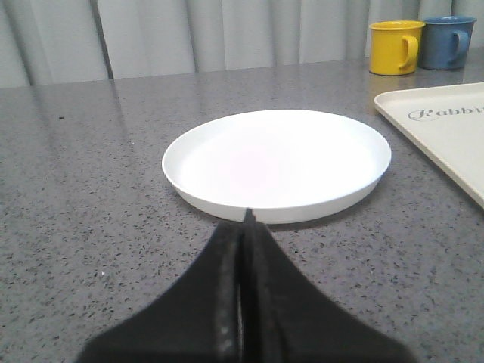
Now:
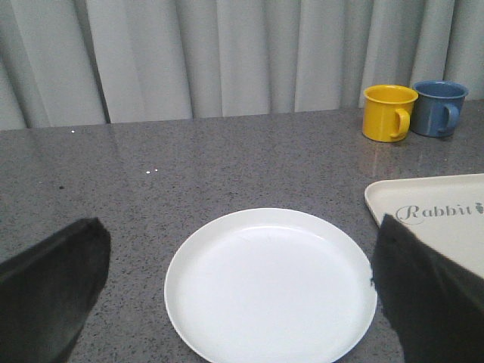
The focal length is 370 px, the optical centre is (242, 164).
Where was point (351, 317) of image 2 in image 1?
[363, 180]
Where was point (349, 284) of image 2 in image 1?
[361, 160]
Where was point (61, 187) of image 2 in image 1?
[61, 117]
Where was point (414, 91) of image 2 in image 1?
[422, 22]
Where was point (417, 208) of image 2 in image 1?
[430, 111]
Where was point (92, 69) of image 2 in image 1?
[95, 22]
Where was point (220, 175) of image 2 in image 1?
[223, 103]
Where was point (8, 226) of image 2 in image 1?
[5, 143]
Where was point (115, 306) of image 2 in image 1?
[110, 187]
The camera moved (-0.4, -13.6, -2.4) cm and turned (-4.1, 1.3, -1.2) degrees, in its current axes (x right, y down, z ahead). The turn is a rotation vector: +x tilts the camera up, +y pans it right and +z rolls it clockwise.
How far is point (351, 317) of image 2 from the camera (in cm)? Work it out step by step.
Same point in image 1: (363, 180)
Lens distortion: small
Without the rotation = (363, 180) rotated by (4.1, -1.3, 1.2) degrees = (354, 156)
Shift in y = 156 - 317 = -161 px
Pixels from centre = 156 - 164 = -8 px
Depth = (focal length × move down - pixels from centre × move ahead) / shift = (370 × (-13.6) - (-8) × (-2.4)) / (-161) = (-5032 - 19.2) / (-161) = -5051.2 / (-161) = 31.4 cm
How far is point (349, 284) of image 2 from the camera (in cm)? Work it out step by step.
Same point in image 1: (361, 160)
Lens distortion: small
Without the rotation = (361, 160) rotated by (4.1, -1.3, 1.2) degrees = (352, 136)
Shift in y = 136 - 284 = -148 px
Pixels from centre = 136 - 164 = -28 px
Depth = (focal length × move down - pixels from centre × move ahead) / shift = (370 × (-13.6) - (-28) × (-2.4)) / (-148) = (-5032 - 67.2) / (-148) = -5099.2 / (-148) = 34.5 cm
